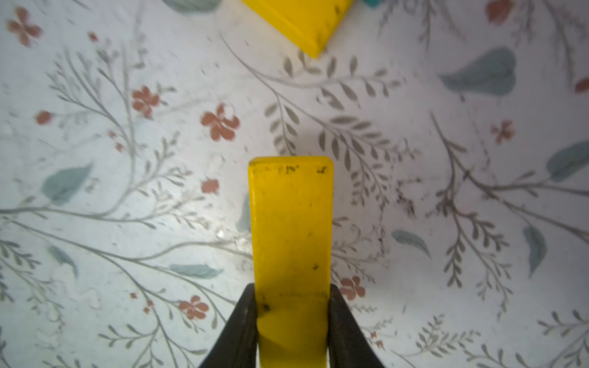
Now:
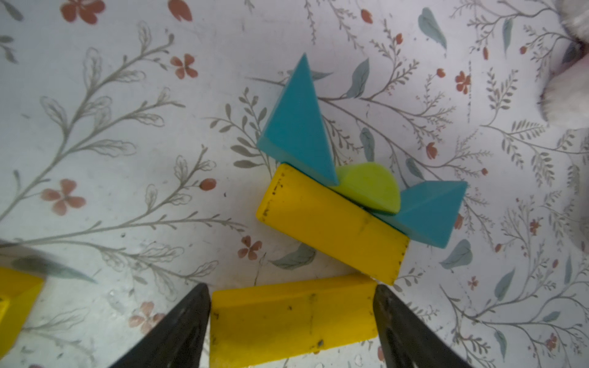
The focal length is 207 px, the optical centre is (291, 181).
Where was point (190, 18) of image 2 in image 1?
out of view
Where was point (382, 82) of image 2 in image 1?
out of view
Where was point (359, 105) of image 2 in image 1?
out of view
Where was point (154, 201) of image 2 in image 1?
out of view
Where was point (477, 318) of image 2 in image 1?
[494, 192]
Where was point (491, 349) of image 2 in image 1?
[508, 249]
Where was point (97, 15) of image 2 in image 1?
out of view
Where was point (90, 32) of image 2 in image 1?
out of view
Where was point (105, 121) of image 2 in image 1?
out of view
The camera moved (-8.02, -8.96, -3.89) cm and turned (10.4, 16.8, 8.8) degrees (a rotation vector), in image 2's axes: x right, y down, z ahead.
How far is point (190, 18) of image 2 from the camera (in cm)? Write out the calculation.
In image 1: out of view, so can't triangulate
Depth ≈ 10.5 cm
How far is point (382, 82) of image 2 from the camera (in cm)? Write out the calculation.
In image 1: out of view, so can't triangulate
Depth ≈ 13.9 cm
